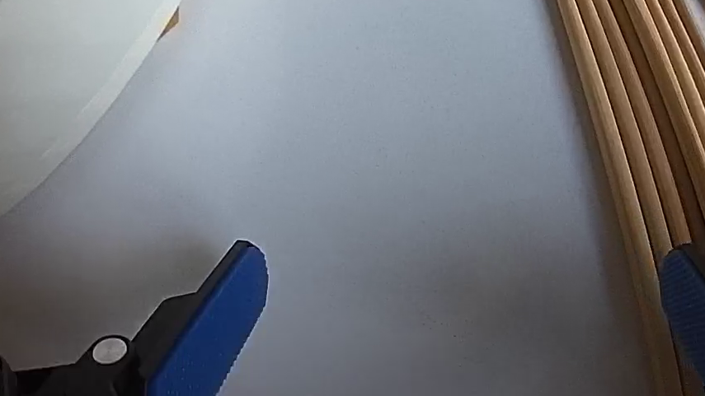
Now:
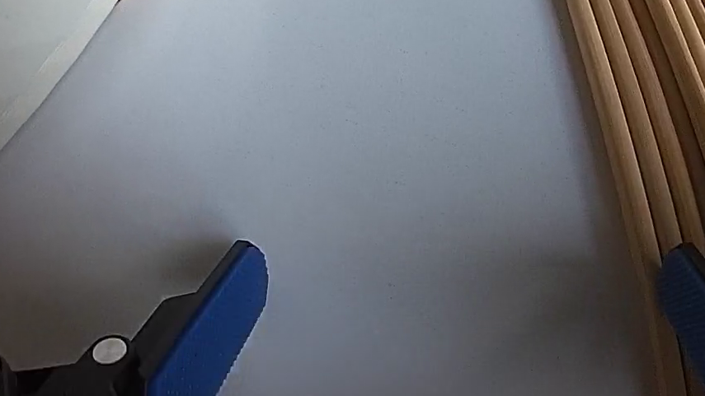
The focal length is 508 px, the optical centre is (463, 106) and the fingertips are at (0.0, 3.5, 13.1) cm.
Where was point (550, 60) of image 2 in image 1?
[557, 108]
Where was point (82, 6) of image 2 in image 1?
[120, 55]
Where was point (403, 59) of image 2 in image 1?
[425, 105]
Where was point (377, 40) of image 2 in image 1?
[400, 88]
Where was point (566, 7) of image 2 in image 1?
[572, 60]
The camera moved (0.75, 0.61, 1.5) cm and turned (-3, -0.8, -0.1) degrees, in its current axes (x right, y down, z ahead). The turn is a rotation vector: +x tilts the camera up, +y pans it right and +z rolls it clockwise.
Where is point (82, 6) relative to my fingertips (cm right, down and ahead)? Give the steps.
Same point in image 1: (120, 55)
Lens distortion: too large to triangulate
Estimated depth: about 11.5 cm
Right of the camera: about -11.1 cm
Down from the camera: about -2.9 cm
Offset = (right, down, depth) - fingertips = (-11.1, -2.9, 11.5) - (0.0, 3.5, 13.1) = (-11.1, -6.4, -1.6) cm
Is that point where the fingertips would close? no
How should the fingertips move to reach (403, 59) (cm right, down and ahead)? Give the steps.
Same point in image 1: (425, 105)
Lens distortion: small
Corrected for the turn = (425, 105) rotated by (3, 0.8, 0.1) degrees = (432, 78)
Shift in x = 432 - 403 = 29 px
Pixels from centre = 432 - 463 = -31 px
Depth = (focal length * move right - pixels from centre * move ahead) / shift = (508 * 0.75 - (-31) * 1.5) / 29 = (381 - (-46.5)) / 29 = 427.5 / 29 = 14.7 cm
Right of the camera = (x - centre x) * depth / focal length = (403 - 463) * 14.7 / 508 = -1.7 cm
Down from the camera = (y - centre y) * depth / focal length = (59 - 106) * 14.7 / 508 = -1.4 cm
Offset = (right, down, depth) - fingertips = (-1.7, -1.4, 14.7) - (0.0, 3.5, 13.1) = (-1.7, -4.9, 1.6) cm
Is that point where the fingertips would close? no
